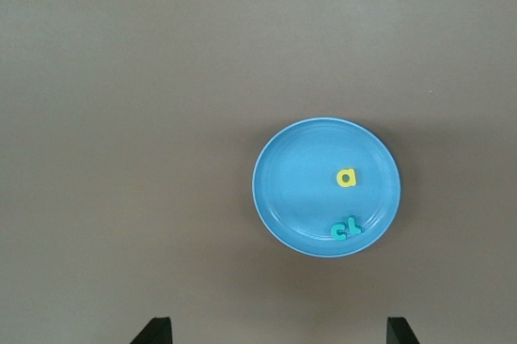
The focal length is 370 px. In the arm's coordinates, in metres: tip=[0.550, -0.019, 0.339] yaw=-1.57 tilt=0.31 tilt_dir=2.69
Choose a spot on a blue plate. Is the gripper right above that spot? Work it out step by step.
Blue plate: pixel (282, 194)
Spot straight below the gripper: (331, 141)
Error right in the image ≈ -0.068 m
Error up in the image ≈ -0.076 m
Image right, in the arm's axes = (cos(yaw), sin(yaw)) = (cos(-1.57), sin(-1.57)) = (0.001, -1.000)
Image up, in the arm's axes = (-sin(yaw), cos(yaw)) = (1.000, 0.001)
Move = error right × image right + error up × image up = -0.068 × (0.001, -1.000) + (-0.076) × (1.000, 0.001) = (-0.076, 0.068) m
New position = tip + move = (0.550, -0.019) + (-0.076, 0.068) = (0.474, 0.049) m
Length of the move = √((-0.076)² + 0.068²) = 0.102 m
Lined up (within 0.02 m)? 0.102 ≥ 0.02, so no
